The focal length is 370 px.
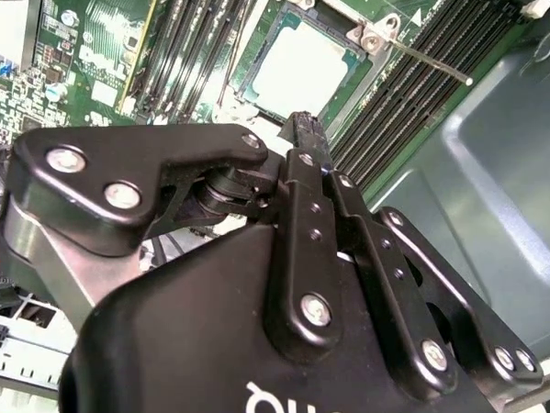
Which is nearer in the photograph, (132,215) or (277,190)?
(132,215)

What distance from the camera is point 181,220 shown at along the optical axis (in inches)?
4.19

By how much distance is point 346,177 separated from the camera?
139 mm

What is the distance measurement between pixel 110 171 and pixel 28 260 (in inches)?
1.04

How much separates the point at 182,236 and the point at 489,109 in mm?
229

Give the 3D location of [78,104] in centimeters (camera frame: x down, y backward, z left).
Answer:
(-6.2, -22.0, 12.0)

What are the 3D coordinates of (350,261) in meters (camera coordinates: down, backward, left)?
(0.015, -0.100, -0.021)

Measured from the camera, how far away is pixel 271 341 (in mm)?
67

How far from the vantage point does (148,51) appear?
0.617 ft

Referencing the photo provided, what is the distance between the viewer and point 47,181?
0.066 m

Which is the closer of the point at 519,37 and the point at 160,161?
the point at 160,161

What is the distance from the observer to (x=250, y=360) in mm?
62

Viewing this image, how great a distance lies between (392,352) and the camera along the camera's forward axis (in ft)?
0.243

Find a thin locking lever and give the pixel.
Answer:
(430,61)

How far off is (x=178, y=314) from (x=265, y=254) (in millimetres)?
29

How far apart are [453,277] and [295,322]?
0.069 metres

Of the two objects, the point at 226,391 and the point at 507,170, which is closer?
the point at 226,391

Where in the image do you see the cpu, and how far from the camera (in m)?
[301, 67], 0.196 m

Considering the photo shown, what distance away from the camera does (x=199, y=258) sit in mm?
75
